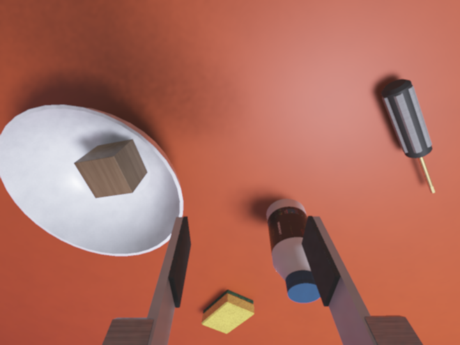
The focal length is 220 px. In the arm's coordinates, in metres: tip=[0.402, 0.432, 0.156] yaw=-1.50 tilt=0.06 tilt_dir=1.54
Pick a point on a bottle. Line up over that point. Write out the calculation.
Bottle: pixel (291, 250)
Where the gripper would land: (245, 137)
Gap right in the image ≈ 0.046 m
Gap up in the image ≈ -0.083 m
Image right, in the arm's axes = (cos(yaw), sin(yaw)) = (cos(-1.50), sin(-1.50)) = (0.071, -0.997)
Image up, in the arm's axes = (-sin(yaw), cos(yaw)) = (0.997, 0.071)
Move = gap right * image right + gap up * image up = 0.046 * (0.071, -0.997) + (-0.083) * (0.997, 0.071) = (-0.079, -0.052) m
Goal = tip + move = (0.402, 0.432) + (-0.079, -0.052) = (0.323, 0.380) m
Length of the move = sqrt((-0.079)^2 + (-0.052)^2) = 0.095 m
Already lined up (within 0.02 m)? 0.095 >= 0.02, so no
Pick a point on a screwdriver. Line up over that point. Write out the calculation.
Screwdriver: pixel (408, 122)
Where the gripper would land: (245, 137)
Gap right in the image ≈ 0.144 m
Gap up in the image ≈ 0.026 m
Image right, in the arm's axes = (cos(yaw), sin(yaw)) = (cos(-1.50), sin(-1.50)) = (0.071, -0.997)
Image up, in the arm's axes = (-sin(yaw), cos(yaw)) = (0.997, 0.071)
Move = gap right * image right + gap up * image up = 0.144 * (0.071, -0.997) + 0.026 * (0.997, 0.071) = (0.036, -0.142) m
Goal = tip + move = (0.402, 0.432) + (0.036, -0.142) = (0.438, 0.290) m
Length of the move = sqrt(0.036^2 + (-0.142)^2) = 0.146 m
Already lined up (within 0.02 m)? 0.146 >= 0.02, so no
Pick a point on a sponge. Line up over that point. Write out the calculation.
Sponge: pixel (227, 312)
Where the gripper would land: (245, 137)
Gap right in the image ≈ -0.019 m
Gap up in the image ≈ -0.299 m
Image right, in the arm's axes = (cos(yaw), sin(yaw)) = (cos(-1.50), sin(-1.50)) = (0.071, -0.997)
Image up, in the arm's axes = (-sin(yaw), cos(yaw)) = (0.997, 0.071)
Move = gap right * image right + gap up * image up = -0.019 * (0.071, -0.997) + (-0.299) * (0.997, 0.071) = (-0.299, -0.002) m
Goal = tip + move = (0.402, 0.432) + (-0.299, -0.002) = (0.103, 0.430) m
Length of the move = sqrt((-0.299)^2 + (-0.002)^2) = 0.299 m
Already lined up (within 0.02 m)? 0.299 >= 0.02, so no
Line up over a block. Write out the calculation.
Block: pixel (112, 168)
Where the gripper would land: (245, 137)
Gap right in the image ≈ -0.124 m
Gap up in the image ≈ -0.014 m
Image right, in the arm's axes = (cos(yaw), sin(yaw)) = (cos(-1.50), sin(-1.50)) = (0.071, -0.997)
Image up, in the arm's axes = (-sin(yaw), cos(yaw)) = (0.997, 0.071)
Move = gap right * image right + gap up * image up = -0.124 * (0.071, -0.997) + (-0.014) * (0.997, 0.071) = (-0.023, 0.123) m
Goal = tip + move = (0.402, 0.432) + (-0.023, 0.123) = (0.379, 0.555) m
Length of the move = sqrt((-0.023)^2 + 0.123^2) = 0.125 m
Already lined up (within 0.02 m)? 0.125 >= 0.02, so no
